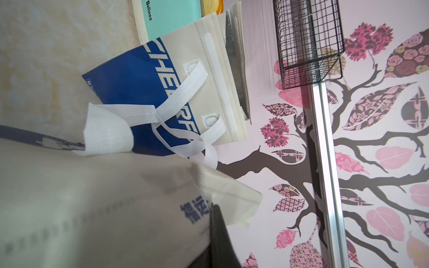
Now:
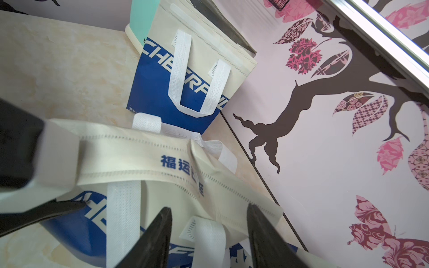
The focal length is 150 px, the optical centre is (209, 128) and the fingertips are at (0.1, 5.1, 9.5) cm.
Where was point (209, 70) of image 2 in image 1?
[204, 114]
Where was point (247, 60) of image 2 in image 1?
[241, 130]
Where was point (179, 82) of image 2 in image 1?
[170, 112]
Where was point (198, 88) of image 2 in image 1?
[184, 120]
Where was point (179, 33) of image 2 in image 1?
[198, 66]
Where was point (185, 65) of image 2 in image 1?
[186, 101]
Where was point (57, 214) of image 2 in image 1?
out of view
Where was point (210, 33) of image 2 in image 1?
[226, 86]
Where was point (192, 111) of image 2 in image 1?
[165, 143]
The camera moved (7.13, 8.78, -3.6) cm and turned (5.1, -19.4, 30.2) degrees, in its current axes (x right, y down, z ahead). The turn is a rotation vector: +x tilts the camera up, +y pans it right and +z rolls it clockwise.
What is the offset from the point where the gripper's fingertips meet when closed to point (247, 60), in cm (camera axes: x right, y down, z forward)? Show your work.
Match in image 1: (241, 130)
Lens distortion: small
With the camera's turn undone = (241, 130) rotated by (-5.1, 19.4, -30.2) degrees = (298, 111)
Shift in x = 298 - 247 = 51 px
Pixels from centre = 298 - 209 = 89 px
Depth = (focal length · move right - pixels from centre · move ahead) / shift = (150 · 7.13 - 89 · (-3.6)) / 51 = (1069.5 - (-320.4)) / 51 = 1389.9 / 51 = 27.3 cm
Right of the camera ≈ 7.0 cm
Down from the camera ≈ -11.6 cm
From the fingertips = (right, down, depth) - fingertips = (7.0, -11.6, 27.3) - (0.1, 5.1, 9.5) = (6.9, -16.7, 17.8) cm
If I closed now, would that point be between the fingertips? no
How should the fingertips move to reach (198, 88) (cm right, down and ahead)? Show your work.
Match in image 1: (184, 120)
Lens distortion: small
With the camera's turn undone = (184, 120) rotated by (-5.1, 19.4, -30.2) degrees = (236, 133)
Shift in y = 133 - 88 = 45 px
Pixels from centre = 133 - 128 = 5 px
Depth = (focal length · move down - pixels from centre · move ahead) / shift = (150 · 8.78 - 5 · (-3.6)) / 45 = (1317 - (-18)) / 45 = 1335 / 45 = 29.7 cm
Right of the camera ≈ -2.2 cm
Down from the camera ≈ -7.5 cm
From the fingertips = (right, down, depth) - fingertips = (-2.2, -7.5, 29.7) - (0.1, 5.1, 9.5) = (-2.3, -12.6, 20.2) cm
If I closed now, would that point be between the fingertips? no
